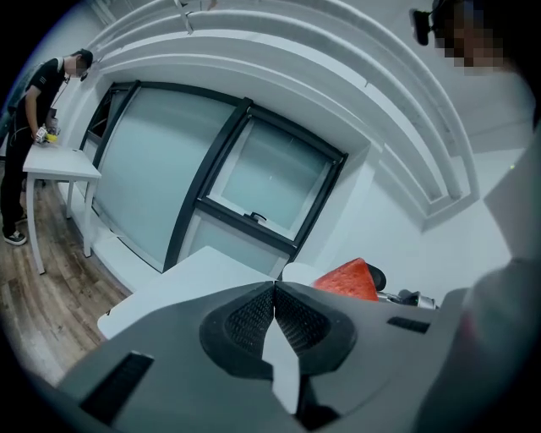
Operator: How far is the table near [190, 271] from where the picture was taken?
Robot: Seen from the camera, the table near [190, 271] lies at a depth of 16.2 in.
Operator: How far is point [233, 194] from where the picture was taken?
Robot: Seen from the camera, point [233, 194] lies at a depth of 37.5 in.
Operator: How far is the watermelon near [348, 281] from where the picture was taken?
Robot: Seen from the camera, the watermelon near [348, 281] lies at a depth of 4.8 in.
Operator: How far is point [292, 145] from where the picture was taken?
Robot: Seen from the camera, point [292, 145] lies at a depth of 36.8 in.
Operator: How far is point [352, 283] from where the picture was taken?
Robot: Seen from the camera, point [352, 283] lies at a depth of 4.7 in.
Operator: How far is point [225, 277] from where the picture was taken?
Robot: Seen from the camera, point [225, 277] lies at a depth of 19.4 in.
